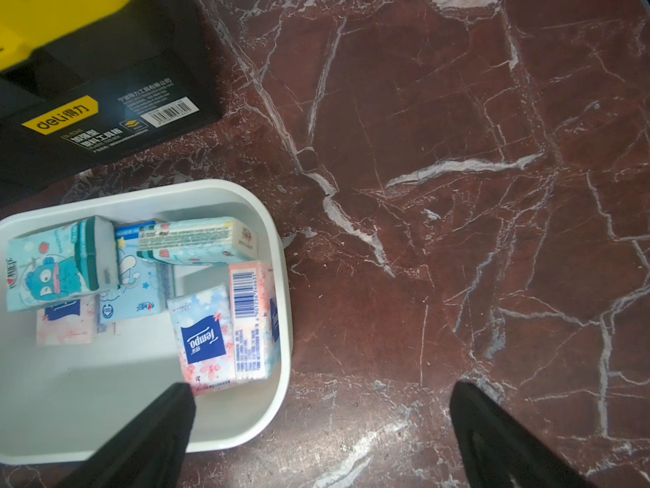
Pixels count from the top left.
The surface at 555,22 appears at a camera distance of ten inches.
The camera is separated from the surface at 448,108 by ten inches.
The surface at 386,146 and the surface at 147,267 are nine inches apart.
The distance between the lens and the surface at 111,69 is six inches.
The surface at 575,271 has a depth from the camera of nine inches.
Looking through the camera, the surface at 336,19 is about ten inches away.
